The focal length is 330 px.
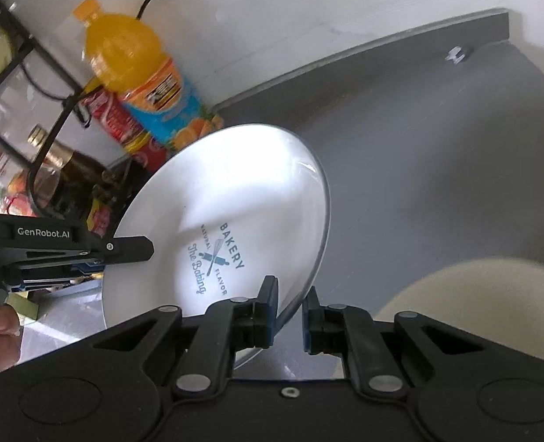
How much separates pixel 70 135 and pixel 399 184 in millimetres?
479

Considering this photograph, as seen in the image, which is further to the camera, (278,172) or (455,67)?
(455,67)

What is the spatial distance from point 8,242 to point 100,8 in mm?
278

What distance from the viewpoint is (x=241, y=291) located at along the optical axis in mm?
177

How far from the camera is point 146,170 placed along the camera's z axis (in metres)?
0.50

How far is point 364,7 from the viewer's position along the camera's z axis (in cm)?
33.9

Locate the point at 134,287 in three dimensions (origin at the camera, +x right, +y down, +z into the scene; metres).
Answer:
(-0.094, 0.045, 0.206)

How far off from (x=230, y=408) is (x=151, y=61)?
1.183ft

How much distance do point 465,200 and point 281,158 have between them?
199 mm

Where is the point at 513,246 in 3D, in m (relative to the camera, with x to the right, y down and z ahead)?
(0.210, 0.024, 0.229)

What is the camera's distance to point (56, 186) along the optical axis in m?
0.35

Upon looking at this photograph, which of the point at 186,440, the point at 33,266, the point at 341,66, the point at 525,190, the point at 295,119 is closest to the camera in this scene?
the point at 186,440

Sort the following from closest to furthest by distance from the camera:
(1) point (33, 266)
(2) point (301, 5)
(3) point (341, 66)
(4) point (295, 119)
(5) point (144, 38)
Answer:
(1) point (33, 266) → (5) point (144, 38) → (2) point (301, 5) → (3) point (341, 66) → (4) point (295, 119)

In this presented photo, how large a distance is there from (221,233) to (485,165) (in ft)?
0.87

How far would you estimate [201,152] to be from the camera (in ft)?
0.71

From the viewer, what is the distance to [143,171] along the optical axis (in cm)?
49.4

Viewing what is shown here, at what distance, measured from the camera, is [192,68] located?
0.41 m

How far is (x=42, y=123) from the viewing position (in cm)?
42.8

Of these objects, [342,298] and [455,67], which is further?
[455,67]

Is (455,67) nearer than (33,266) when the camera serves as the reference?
No

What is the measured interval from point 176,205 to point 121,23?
0.23 metres

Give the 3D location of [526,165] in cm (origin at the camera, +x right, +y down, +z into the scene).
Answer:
(25.5, -5.4, 25.4)

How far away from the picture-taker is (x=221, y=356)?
6.8cm
